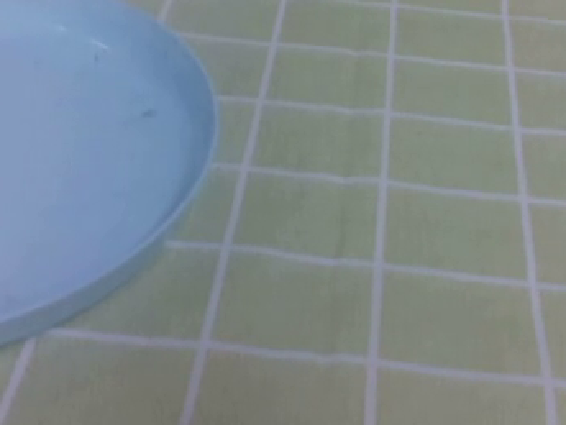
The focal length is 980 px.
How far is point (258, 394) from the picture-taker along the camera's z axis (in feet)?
0.843

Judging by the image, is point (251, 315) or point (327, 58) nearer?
point (251, 315)

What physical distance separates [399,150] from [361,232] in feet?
0.137

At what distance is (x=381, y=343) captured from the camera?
271mm

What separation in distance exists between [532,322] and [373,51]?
0.436 feet

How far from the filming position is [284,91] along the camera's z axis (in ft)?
1.142

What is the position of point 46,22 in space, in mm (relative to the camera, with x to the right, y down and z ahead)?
(-85, -69, 355)

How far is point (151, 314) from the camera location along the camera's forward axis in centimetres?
27.4

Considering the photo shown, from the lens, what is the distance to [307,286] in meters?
0.284

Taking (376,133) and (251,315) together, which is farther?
(376,133)

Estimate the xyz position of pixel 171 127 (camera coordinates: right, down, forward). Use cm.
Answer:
(-3.7, -2.8, 32.4)

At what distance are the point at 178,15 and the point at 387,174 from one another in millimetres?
114

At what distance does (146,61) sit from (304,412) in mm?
145

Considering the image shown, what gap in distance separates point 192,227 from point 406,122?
0.089m

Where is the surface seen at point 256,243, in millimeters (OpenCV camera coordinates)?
(-8, 9, 294)

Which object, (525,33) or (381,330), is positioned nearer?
(381,330)

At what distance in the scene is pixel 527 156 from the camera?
0.330m

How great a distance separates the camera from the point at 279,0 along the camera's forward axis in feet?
1.276

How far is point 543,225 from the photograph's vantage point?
30.7 centimetres

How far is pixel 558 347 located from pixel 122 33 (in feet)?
0.596

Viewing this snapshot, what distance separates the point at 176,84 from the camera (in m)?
0.332
